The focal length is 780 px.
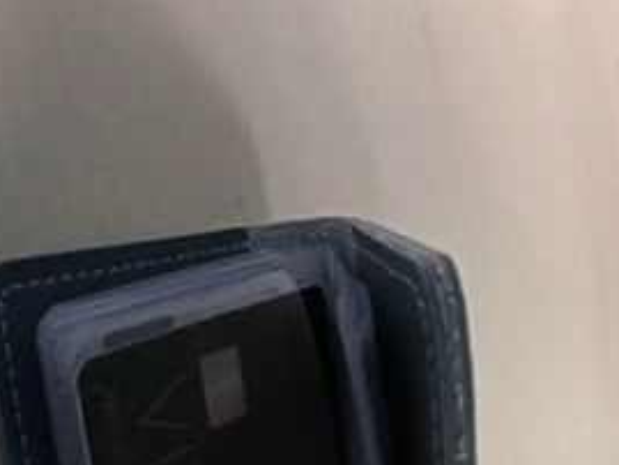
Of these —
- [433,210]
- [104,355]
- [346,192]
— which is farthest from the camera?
[433,210]

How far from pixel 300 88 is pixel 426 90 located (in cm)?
6.5

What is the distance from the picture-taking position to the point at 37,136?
105 mm

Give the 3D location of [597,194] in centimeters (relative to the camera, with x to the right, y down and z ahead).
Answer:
(14.8, -2.0, 38.6)

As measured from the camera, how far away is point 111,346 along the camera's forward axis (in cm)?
9.3

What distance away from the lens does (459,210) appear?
8.88 inches

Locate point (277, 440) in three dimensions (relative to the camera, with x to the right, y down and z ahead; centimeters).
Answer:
(-0.4, 3.0, 11.1)

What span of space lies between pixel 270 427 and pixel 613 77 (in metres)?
0.431

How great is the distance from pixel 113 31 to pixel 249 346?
0.177ft

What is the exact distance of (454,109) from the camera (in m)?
0.232

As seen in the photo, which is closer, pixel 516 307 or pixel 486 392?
pixel 486 392

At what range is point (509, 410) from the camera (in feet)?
0.826

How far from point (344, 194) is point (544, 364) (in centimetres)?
15.2

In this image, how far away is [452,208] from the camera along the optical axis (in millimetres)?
222

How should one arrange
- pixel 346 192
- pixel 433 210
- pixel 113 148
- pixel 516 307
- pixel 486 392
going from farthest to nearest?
pixel 516 307, pixel 486 392, pixel 433 210, pixel 346 192, pixel 113 148

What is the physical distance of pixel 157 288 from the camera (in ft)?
0.328

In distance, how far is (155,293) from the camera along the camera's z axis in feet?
0.325

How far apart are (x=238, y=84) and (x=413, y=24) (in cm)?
8.6

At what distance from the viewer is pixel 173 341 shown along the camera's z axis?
0.098m

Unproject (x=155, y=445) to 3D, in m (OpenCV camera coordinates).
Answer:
(-0.019, 0.027, 0.097)

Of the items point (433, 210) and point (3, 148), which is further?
point (433, 210)

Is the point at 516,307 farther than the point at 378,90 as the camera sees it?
Yes

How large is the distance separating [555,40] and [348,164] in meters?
0.220
